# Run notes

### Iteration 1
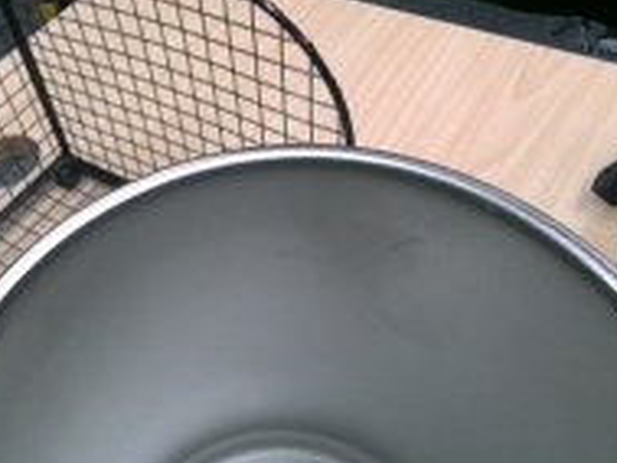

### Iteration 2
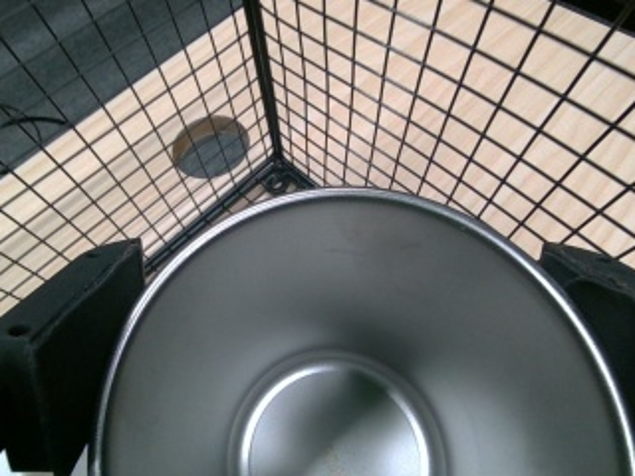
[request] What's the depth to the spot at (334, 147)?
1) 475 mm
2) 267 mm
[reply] 2)
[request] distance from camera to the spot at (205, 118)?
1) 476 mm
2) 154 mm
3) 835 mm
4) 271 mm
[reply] 4)
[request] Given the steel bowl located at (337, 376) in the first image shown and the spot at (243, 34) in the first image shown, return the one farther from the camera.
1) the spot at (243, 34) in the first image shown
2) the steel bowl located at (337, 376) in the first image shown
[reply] 1)
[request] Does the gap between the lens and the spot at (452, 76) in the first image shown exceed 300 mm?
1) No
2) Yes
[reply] 2)
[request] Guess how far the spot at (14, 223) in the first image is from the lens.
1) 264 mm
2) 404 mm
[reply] 2)
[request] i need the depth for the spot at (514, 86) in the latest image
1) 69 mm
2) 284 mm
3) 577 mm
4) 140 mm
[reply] 2)
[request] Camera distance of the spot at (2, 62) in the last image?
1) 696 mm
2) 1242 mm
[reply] 2)
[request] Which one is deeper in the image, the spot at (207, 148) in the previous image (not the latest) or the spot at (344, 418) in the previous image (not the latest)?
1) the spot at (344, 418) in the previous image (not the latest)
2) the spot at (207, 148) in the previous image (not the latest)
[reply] 2)
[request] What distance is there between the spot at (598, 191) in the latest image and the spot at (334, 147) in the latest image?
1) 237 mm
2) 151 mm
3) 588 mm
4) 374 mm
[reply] 2)
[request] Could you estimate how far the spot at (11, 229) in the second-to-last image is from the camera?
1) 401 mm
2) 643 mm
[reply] 1)
